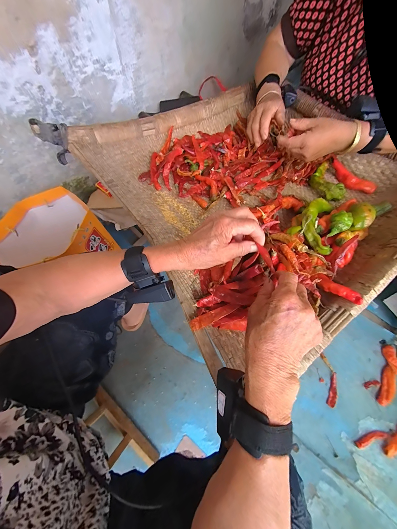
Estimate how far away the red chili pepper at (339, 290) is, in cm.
30.2
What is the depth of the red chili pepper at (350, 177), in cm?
49.2
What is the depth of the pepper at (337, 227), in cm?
35.0
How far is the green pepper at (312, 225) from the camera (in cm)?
36.3
